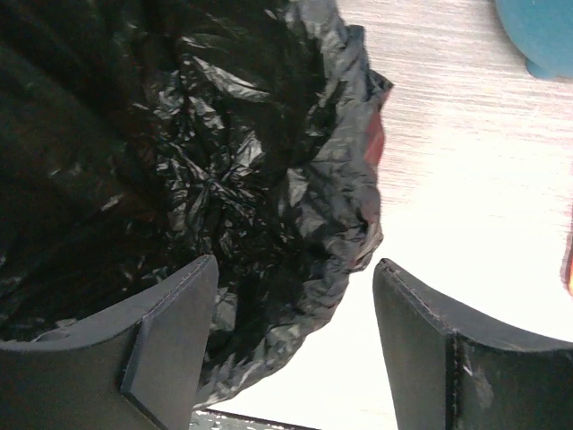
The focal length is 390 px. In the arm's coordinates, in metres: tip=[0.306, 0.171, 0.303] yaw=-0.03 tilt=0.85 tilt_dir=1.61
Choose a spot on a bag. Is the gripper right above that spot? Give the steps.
Bag: pixel (155, 134)
Where the gripper would land: (299, 255)
Error right in the picture: about -0.150 m
Error up in the picture: about 0.093 m
Picture right, in the arm's axes = (cos(yaw), sin(yaw)) = (cos(-0.03), sin(-0.03)) = (1.000, -0.030)
Picture up, in the arm's axes = (-sin(yaw), cos(yaw)) = (0.030, 1.000)
Move = error right * picture right + error up * picture up = -0.150 * (1.000, -0.030) + 0.093 * (0.030, 1.000) = (-0.147, 0.098) m
Goal = tip + move = (0.306, 0.171) + (-0.147, 0.098) = (0.159, 0.269) m
Distance to move = sqrt((-0.147)^2 + 0.098^2) = 0.177 m
Lined up (within 0.02 m)? 0.177 >= 0.02, so no
